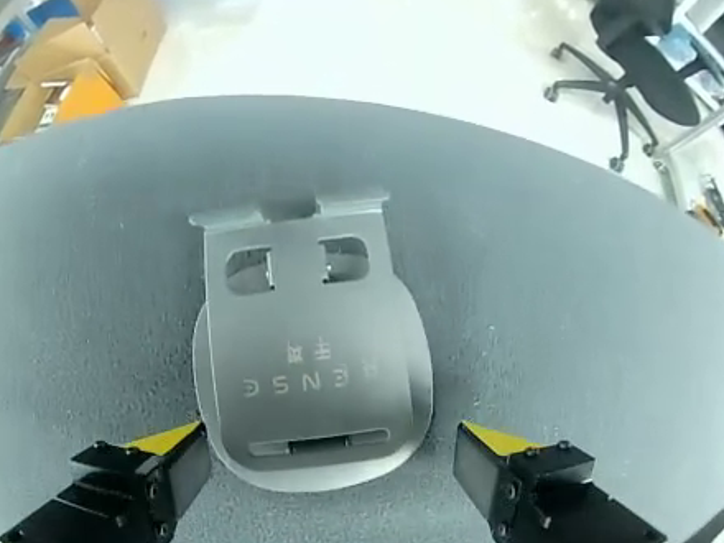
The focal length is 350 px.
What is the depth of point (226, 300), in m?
0.10
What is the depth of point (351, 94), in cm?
97.3
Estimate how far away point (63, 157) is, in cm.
13.5
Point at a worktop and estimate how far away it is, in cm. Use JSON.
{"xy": [37, 331], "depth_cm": 12.3}
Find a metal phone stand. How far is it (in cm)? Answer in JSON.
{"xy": [310, 362], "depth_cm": 10.1}
